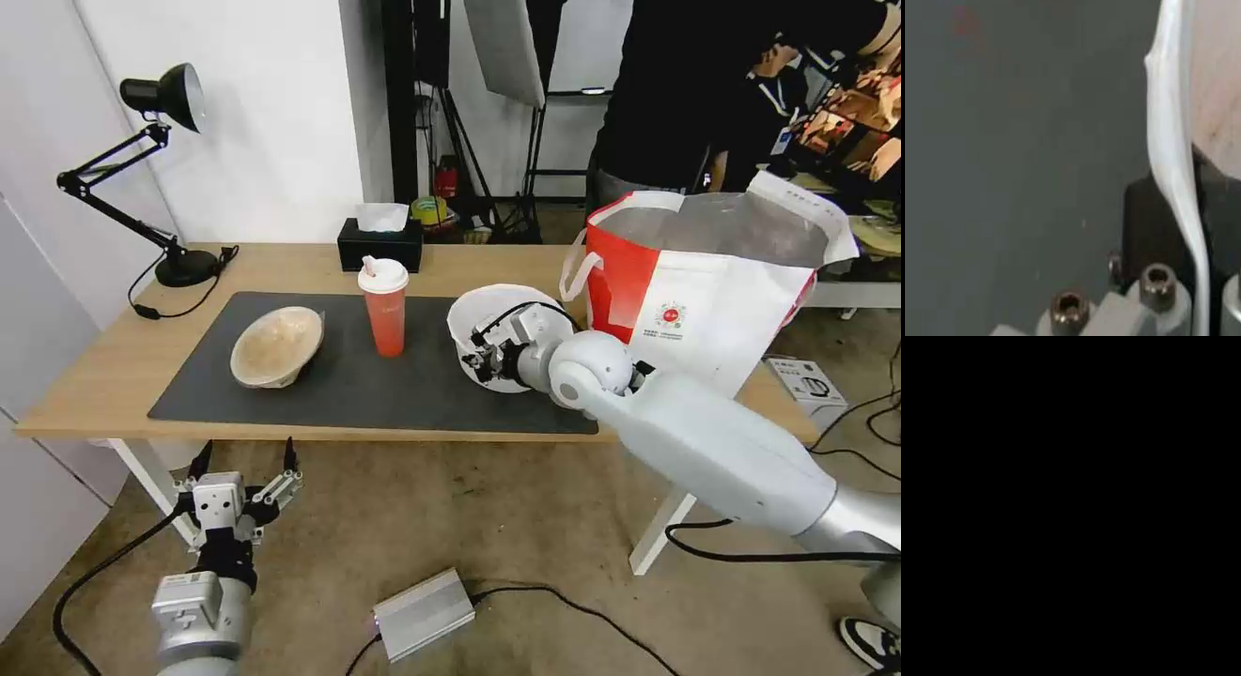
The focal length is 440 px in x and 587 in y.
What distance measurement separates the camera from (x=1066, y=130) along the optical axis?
18.8 cm

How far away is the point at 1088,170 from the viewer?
181 millimetres

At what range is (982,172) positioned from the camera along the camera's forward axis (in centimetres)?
18.3

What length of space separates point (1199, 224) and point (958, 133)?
117 millimetres

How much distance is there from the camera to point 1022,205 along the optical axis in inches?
6.96

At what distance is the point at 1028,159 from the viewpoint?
0.603 feet

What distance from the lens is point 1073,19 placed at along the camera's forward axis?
0.21m

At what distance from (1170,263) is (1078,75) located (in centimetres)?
10.9

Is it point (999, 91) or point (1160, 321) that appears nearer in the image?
point (1160, 321)

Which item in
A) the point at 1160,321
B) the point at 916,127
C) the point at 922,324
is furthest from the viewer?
the point at 916,127

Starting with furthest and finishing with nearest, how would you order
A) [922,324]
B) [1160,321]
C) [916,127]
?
[916,127], [922,324], [1160,321]

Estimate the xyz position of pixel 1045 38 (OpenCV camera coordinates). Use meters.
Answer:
(-0.012, -0.045, 0.206)

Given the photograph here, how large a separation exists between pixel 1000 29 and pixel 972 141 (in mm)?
46

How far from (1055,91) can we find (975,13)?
50 mm

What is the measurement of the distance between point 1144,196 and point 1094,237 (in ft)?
0.18

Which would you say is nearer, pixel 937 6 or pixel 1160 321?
pixel 1160 321

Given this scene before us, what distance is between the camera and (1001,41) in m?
0.21

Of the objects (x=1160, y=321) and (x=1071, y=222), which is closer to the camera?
(x=1160, y=321)

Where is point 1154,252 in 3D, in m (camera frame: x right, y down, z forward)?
(0.020, 0.015, 0.104)

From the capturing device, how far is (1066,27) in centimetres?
20.8

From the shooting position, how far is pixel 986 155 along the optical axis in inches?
7.30

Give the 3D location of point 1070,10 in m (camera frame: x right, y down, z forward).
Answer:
(-0.001, -0.056, 0.212)

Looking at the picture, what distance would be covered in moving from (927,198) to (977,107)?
0.04 m
